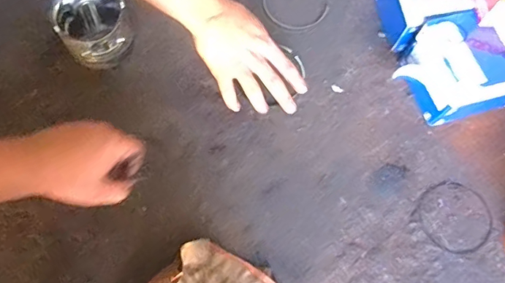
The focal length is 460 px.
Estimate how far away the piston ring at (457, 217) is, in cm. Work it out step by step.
Opposite edges: (429, 187), (481, 247)
Physical span ≈ 10.0 cm
Apparent span = √((481 - 429)² + (247 - 187)²) = 79 px
Distance = focal length × physical span / apparent span = 460 × 10.0 / 79 = 58.2 cm
